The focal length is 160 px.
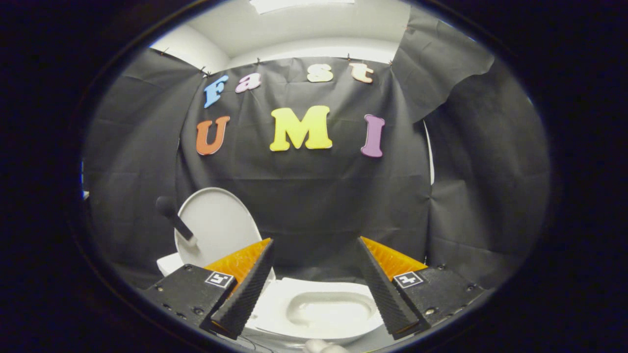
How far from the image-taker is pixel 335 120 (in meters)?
0.944

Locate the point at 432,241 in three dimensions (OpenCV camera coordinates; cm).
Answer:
(74.0, 46.9, 73.5)

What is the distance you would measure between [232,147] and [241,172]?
0.230 metres

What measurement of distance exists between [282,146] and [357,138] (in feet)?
1.555

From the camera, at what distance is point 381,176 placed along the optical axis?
0.963 meters

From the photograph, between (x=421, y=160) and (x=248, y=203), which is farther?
(x=248, y=203)

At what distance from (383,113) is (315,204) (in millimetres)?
823

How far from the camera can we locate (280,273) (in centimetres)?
100.5

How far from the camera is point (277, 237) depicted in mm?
1000

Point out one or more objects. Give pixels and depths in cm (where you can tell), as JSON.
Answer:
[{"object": "black cloth wall", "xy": [314, 196], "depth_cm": 98.0}, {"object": "dark handle", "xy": [173, 220]}]

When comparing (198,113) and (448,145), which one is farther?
(198,113)

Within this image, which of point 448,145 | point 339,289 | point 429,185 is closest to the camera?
point 339,289

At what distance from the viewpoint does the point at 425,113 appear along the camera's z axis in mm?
668

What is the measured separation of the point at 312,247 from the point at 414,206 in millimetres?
751

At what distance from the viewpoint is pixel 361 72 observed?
0.882 meters

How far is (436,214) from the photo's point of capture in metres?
0.749

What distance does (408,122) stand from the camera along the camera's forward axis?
830 millimetres

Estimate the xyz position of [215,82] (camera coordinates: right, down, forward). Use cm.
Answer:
(-97.4, -104.6, 94.6)
